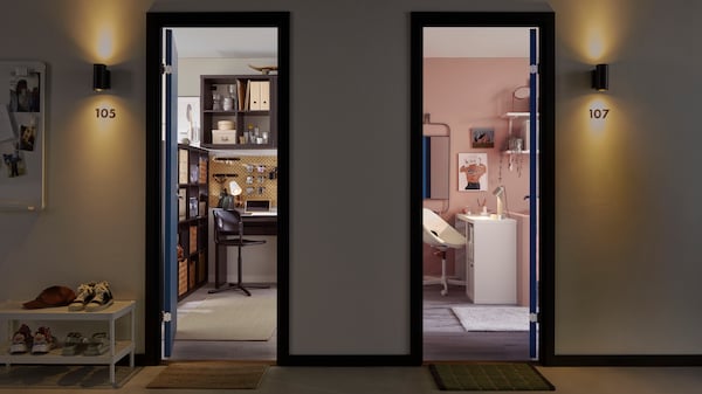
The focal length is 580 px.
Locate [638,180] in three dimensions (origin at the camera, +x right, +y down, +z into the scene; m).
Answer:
(1.80, -0.10, 3.61)

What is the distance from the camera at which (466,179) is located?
673 cm

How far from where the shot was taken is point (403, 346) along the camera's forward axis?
3566 mm

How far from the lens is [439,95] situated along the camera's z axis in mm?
6742

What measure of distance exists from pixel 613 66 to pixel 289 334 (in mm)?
2631

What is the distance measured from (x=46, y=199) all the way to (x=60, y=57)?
887mm

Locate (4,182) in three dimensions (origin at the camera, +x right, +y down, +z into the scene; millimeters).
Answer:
(-2142, -87, 3555)

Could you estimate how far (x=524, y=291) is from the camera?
17.9 ft

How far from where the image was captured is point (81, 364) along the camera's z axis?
10.9 feet

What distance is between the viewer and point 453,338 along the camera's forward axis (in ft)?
14.2

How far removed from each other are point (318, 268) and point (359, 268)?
25cm

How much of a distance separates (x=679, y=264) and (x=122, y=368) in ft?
11.5

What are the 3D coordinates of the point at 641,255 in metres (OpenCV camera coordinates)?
(1.83, 0.37, 3.62)

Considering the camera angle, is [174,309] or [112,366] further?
[174,309]

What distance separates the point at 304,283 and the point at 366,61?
1.43m

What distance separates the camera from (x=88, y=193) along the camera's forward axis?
3.59m

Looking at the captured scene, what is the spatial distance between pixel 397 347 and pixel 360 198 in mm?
955

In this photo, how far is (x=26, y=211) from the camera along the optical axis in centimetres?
356

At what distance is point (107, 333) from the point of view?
3.53 meters
